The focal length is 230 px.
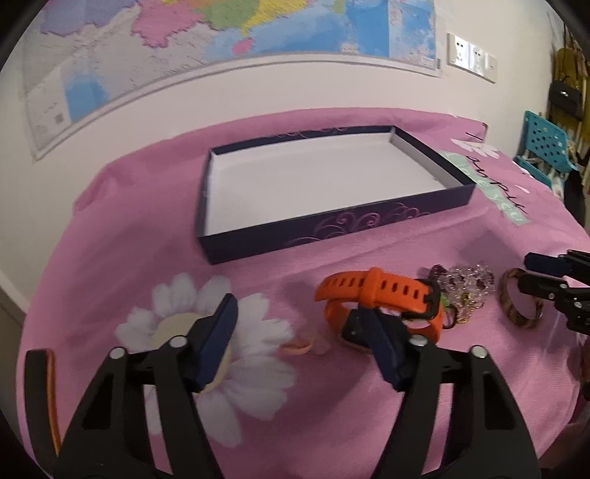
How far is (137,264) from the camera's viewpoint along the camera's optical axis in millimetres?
181

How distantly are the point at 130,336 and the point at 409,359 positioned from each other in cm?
18.2

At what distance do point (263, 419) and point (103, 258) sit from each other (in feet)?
0.764

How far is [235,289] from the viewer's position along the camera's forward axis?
6.36 inches

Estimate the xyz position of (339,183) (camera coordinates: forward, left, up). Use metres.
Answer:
(0.252, -0.049, 0.063)

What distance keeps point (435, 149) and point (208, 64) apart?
40.5 centimetres

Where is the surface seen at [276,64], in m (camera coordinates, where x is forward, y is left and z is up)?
(0.297, 0.034, 0.290)

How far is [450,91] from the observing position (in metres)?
0.377

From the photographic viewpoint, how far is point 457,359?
0.061 m

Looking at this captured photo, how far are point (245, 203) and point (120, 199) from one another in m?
0.231

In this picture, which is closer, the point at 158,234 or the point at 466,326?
the point at 466,326

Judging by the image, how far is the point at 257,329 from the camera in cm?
13.8

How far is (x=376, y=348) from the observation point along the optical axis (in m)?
0.083

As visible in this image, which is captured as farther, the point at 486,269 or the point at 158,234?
the point at 158,234

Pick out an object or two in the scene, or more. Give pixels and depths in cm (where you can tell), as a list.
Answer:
- brown tortoiseshell bangle [516, 302]
- teal chair [542, 147]
- empty dark blue box [332, 233]: 18.9 cm
- small pink hair tie [299, 346]
- phone [41, 398]
- orange watch [380, 295]: 8.9 cm

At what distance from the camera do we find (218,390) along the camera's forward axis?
10.8 centimetres

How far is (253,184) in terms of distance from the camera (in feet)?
0.848
